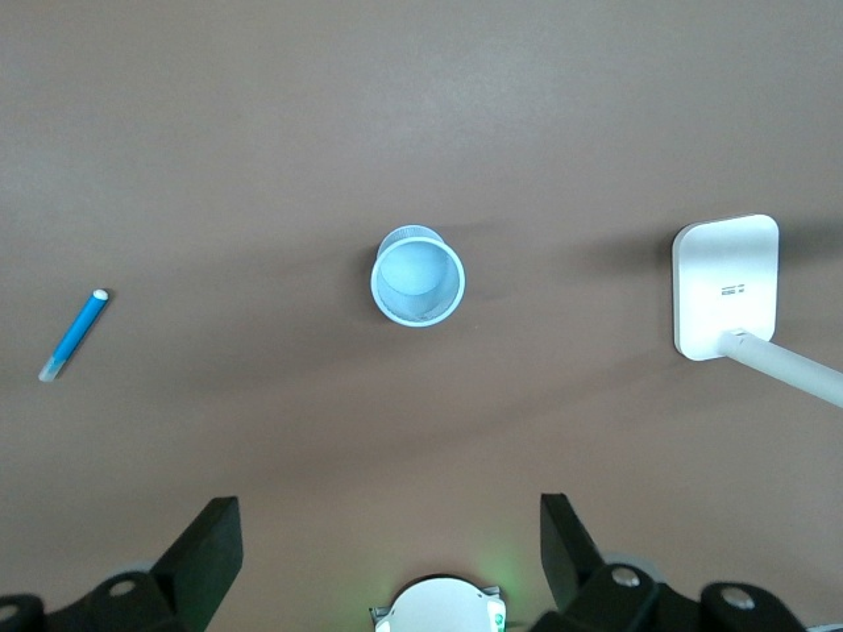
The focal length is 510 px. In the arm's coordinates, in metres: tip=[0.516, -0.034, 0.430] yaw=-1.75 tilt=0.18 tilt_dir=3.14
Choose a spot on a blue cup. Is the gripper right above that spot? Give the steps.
Blue cup: at (416, 275)
Where the gripper would land: (398, 262)
Offset right in the image ≈ 0.020 m
Offset up in the image ≈ -0.015 m
Image right, in the arm's axes = (cos(yaw), sin(yaw)) = (cos(-1.75), sin(-1.75)) = (-0.178, -0.984)
Image up, in the arm's axes = (-sin(yaw), cos(yaw)) = (0.984, -0.178)
Move = offset right × image right + offset up × image up = 0.020 × (-0.178, -0.984) + (-0.015) × (0.984, -0.178) = (-0.018, -0.017) m
Goal = tip + move = (0.516, -0.034) + (-0.018, -0.017) = (0.498, -0.051) m
Distance to move = √((-0.018)² + (-0.017)²) = 0.025 m
Lined up (within 0.02 m)? 0.025 ≥ 0.02, so no
